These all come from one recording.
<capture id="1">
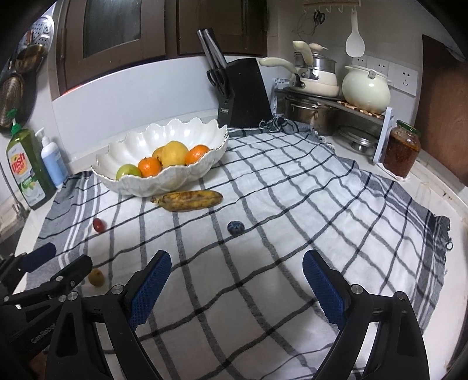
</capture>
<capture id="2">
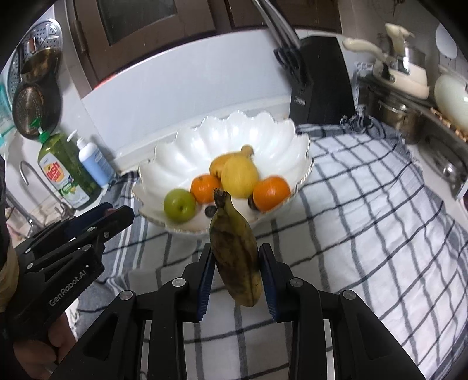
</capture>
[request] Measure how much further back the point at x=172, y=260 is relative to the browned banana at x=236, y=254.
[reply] 138 mm
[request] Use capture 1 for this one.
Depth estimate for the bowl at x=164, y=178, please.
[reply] 230 mm
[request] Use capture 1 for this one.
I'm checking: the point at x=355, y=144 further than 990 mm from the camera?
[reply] No
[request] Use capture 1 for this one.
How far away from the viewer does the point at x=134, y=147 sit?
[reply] 384 mm
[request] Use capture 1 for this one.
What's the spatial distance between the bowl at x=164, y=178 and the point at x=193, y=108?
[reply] 383 mm
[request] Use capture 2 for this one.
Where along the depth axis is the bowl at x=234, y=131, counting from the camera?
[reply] 350 mm
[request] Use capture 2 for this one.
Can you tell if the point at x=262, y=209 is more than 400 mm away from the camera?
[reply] No
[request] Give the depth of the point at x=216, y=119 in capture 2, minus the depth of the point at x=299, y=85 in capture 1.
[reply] -98 mm
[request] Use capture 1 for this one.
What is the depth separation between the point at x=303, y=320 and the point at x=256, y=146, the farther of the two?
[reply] 290 mm
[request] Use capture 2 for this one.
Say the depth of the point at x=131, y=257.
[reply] 252 mm
